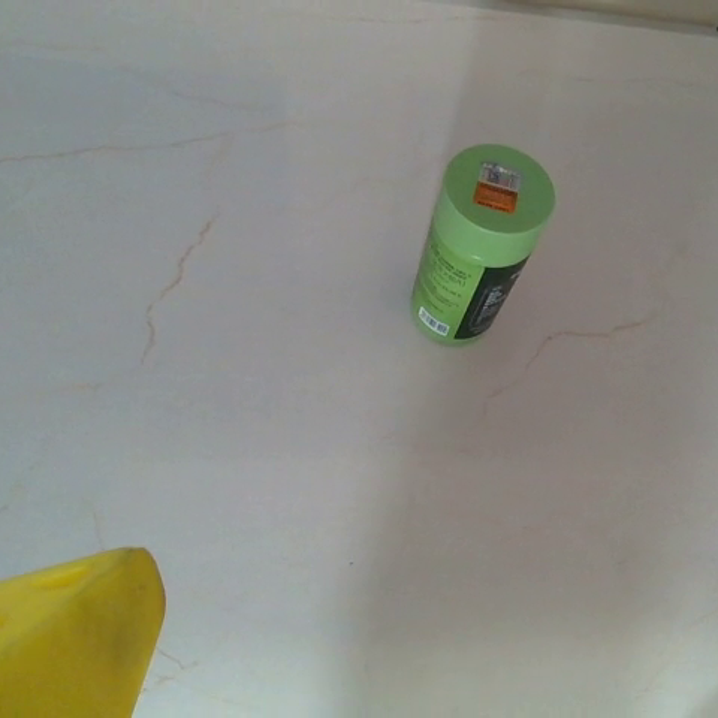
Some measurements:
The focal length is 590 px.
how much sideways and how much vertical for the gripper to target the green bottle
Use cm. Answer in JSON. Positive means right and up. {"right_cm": 2.3, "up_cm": 2.4}
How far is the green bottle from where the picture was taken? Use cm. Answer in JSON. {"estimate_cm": 24.1}
